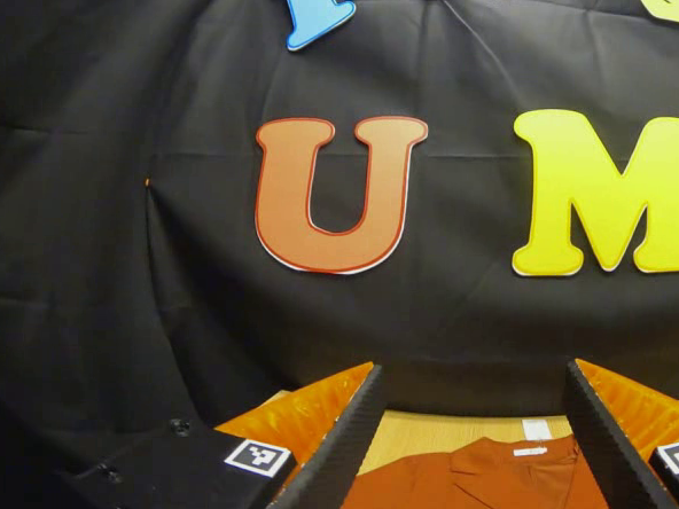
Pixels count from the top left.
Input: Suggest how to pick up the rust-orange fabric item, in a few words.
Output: Pinch a fold and lift gently.
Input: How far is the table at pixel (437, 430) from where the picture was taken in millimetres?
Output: 623 mm
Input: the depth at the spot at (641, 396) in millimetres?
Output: 83 mm
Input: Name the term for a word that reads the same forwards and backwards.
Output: A palindrome
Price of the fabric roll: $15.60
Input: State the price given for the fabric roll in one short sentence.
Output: The fabric roll costs $15.60.
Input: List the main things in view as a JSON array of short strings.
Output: ["black cloth", "colourful cut-out letters", "rust-orange garment", "light wooden surface", "gripper fingers", "black-and-white square markers"]
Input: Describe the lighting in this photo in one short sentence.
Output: The scene is lit well enough to see the colours clearly, with soft shadows in the folds of the dark cloth.
